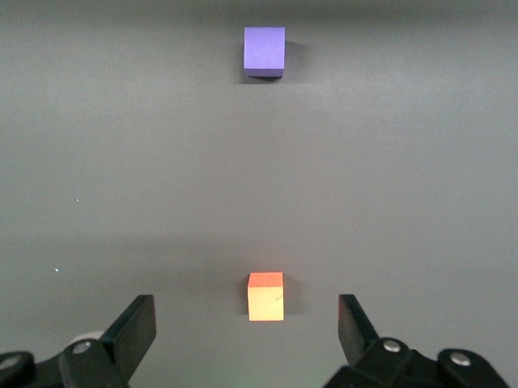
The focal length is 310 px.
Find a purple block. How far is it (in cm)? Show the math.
Pixel: (265, 51)
Edge pixels: (244, 52), (285, 52)
Span in pixels = 285 - 244 = 41 px
Real span: about 6.3 cm
Distance = focal length * real span / span in pixels = 310 * 6.3 / 41 = 47.6 cm
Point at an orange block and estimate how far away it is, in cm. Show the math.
Pixel: (265, 295)
Edge pixels: (265, 272), (266, 321)
Span in pixels = sqrt((266 - 265)^2 + (321 - 272)^2) = 49 px
Real span: about 8.3 cm
Distance = focal length * real span / span in pixels = 310 * 8.3 / 49 = 52.5 cm
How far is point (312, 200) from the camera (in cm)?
56.2
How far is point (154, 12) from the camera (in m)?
0.525
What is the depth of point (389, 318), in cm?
59.0
